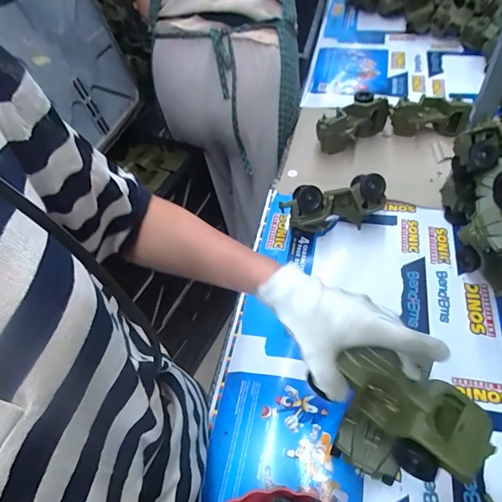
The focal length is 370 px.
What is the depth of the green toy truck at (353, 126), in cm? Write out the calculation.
Endpoints: (317, 137), (388, 102)
True size ≈ 17.8 cm
Apparent size = sqrt((388 - 317)^2 + (137 - 102)^2) = 79 px
Distance from the camera = focal length * true size / apparent size = 370 * 17.8 / 79 = 83.4 cm
